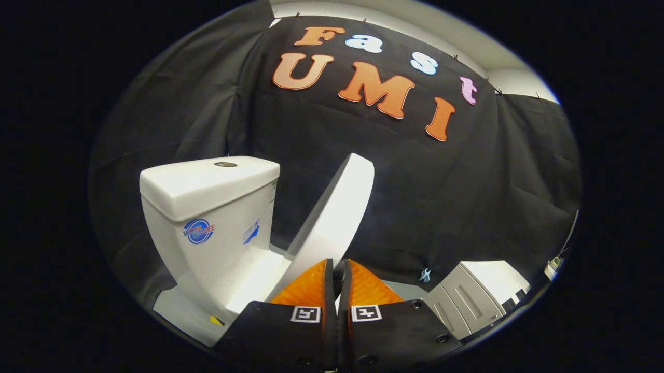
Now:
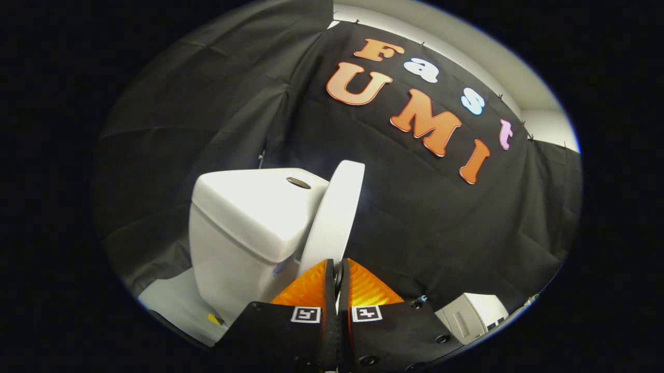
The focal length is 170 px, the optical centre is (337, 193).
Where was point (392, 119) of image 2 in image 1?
[340, 93]
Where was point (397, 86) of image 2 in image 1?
[340, 62]
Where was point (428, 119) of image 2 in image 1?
[377, 86]
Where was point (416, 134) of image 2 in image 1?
[368, 102]
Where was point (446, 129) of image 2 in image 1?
[400, 92]
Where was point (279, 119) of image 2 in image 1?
[235, 120]
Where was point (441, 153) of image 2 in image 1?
[399, 115]
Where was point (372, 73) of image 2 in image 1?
[314, 57]
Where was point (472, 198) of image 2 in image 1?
[448, 156]
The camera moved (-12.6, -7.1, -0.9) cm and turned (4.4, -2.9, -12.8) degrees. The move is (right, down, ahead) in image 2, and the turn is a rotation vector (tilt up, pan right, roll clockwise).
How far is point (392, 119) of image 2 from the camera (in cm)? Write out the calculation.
In image 1: (340, 93)
Lens distortion: too large to triangulate
Estimated depth ≈ 89.9 cm
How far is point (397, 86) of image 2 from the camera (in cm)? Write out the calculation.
In image 1: (340, 62)
Lens distortion: too large to triangulate
Estimated depth ≈ 84.7 cm
